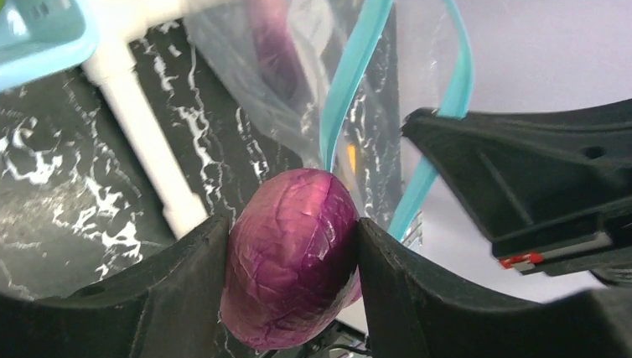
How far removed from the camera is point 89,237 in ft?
0.909

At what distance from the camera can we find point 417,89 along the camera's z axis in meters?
0.660

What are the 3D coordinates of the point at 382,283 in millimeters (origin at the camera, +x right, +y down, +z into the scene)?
(19, 29, 103)

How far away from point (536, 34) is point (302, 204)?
1.809ft

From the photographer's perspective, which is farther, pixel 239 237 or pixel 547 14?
pixel 547 14

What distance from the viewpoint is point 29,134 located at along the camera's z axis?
235 mm

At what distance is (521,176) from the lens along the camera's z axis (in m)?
0.182

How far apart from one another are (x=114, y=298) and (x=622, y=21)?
62.2cm

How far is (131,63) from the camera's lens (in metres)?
0.251

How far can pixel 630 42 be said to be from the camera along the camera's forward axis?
473mm

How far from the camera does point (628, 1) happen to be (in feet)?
1.505

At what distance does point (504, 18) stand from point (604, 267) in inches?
18.52

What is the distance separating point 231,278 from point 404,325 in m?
0.067

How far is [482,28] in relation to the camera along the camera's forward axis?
56.4cm

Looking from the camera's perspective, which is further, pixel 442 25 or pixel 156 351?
pixel 442 25

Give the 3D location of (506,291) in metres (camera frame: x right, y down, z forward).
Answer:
(0.384, 0.227, 0.746)

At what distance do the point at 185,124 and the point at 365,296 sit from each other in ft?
0.845

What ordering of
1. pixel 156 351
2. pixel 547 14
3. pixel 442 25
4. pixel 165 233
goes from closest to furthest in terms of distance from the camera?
pixel 156 351 < pixel 165 233 < pixel 547 14 < pixel 442 25

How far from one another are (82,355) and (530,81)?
0.643 meters

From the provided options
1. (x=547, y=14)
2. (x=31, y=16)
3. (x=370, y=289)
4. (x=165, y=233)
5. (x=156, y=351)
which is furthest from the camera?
(x=547, y=14)

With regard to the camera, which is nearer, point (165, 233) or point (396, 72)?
point (165, 233)

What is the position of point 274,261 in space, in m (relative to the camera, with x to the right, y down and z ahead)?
(-0.014, 0.027, 0.120)

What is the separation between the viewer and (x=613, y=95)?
506 mm
